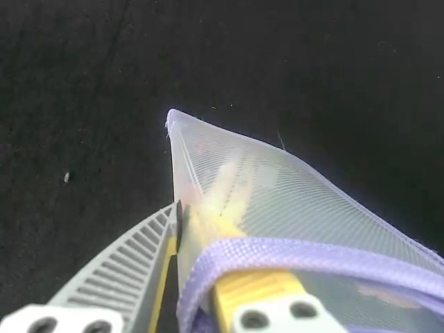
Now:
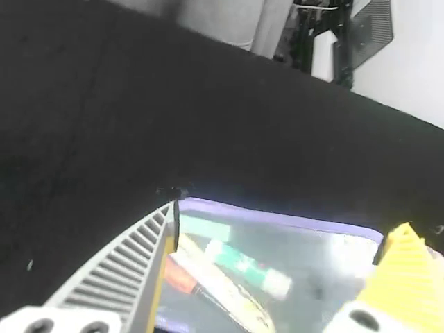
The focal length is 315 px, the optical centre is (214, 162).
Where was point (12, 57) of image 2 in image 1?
out of view
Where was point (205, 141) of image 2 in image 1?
[273, 34]
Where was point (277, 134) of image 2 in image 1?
[371, 32]
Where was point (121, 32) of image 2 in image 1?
out of view
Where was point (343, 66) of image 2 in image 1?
out of view
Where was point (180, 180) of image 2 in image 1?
[237, 86]
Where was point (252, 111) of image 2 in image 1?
out of view
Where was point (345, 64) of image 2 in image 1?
out of view
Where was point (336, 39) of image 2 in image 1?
out of view
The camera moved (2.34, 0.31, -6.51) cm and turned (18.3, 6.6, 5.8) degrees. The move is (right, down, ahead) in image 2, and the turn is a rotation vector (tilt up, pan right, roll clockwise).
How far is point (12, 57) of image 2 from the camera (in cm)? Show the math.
Same point in image 1: out of view, so can't triangulate
Depth ≈ 35.4 cm
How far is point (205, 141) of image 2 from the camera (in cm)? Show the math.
Same point in image 1: (273, 34)
Lens distortion: small
Corrected for the turn = (273, 34) rotated by (-18.3, -6.6, -5.8) degrees = (226, 139)
Parallax in x = 226 − 205 = 21 px
Pixels from centre = 226 − 214 = 12 px
Depth = (focal length × move right − pixels from centre × move ahead) / parallax = (315 × 2.34 − 12 × (-6.51)) / 21 = (737.1 − (-78.12)) / 21 = 815.22 / 21 = 38.8 cm
